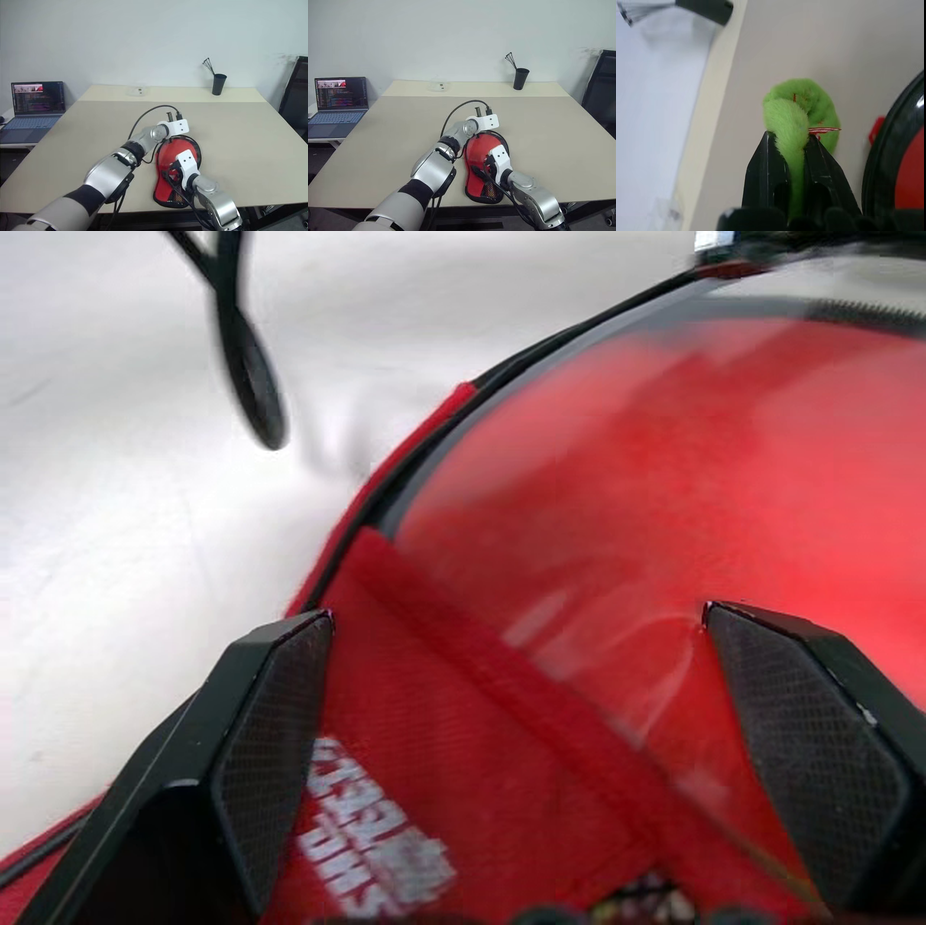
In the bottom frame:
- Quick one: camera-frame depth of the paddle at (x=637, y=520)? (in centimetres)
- Around 11.3 centimetres.
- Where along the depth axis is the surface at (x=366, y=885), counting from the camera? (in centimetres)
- Around 8.7 centimetres.
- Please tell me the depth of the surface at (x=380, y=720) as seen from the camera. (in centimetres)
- Around 9.5 centimetres.
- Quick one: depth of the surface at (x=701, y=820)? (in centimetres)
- Around 8.3 centimetres.
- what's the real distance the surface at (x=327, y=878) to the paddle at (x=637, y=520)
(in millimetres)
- Around 84 millimetres.
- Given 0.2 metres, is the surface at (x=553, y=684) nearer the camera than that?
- Yes.
